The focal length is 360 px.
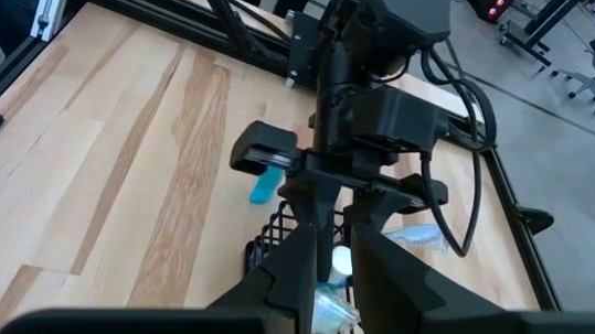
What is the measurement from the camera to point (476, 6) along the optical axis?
4.612 m

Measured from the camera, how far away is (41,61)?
0.414m

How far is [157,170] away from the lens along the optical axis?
0.391 metres

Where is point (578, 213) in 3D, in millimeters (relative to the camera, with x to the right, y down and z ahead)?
(2091, 344, 2621)

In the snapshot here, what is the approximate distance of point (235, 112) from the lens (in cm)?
49.4

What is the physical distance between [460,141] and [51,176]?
644 millimetres

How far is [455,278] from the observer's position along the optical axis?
477mm

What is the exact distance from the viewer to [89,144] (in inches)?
14.83

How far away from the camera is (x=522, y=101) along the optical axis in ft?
11.383

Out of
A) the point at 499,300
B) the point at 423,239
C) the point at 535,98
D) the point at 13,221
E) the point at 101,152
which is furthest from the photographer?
the point at 535,98

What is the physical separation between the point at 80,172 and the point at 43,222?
2.35 inches

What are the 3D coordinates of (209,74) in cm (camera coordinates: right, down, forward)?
(-12.6, -13.3, 51.9)

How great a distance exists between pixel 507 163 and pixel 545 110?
4.718 feet

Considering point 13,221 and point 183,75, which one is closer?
point 13,221

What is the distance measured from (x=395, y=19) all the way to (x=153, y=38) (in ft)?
1.302

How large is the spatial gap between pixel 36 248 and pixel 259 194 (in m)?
0.211

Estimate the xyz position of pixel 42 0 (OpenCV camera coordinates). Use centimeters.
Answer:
(-30.3, -19.8, 42.9)

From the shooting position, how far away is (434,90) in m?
0.769

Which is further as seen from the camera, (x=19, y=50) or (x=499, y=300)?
(x=499, y=300)

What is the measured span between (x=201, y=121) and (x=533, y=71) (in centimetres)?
477.6

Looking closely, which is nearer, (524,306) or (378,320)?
(378,320)

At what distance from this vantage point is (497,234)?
57.2 cm

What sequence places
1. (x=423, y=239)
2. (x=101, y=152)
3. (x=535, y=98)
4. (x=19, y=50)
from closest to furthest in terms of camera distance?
(x=423, y=239)
(x=101, y=152)
(x=19, y=50)
(x=535, y=98)
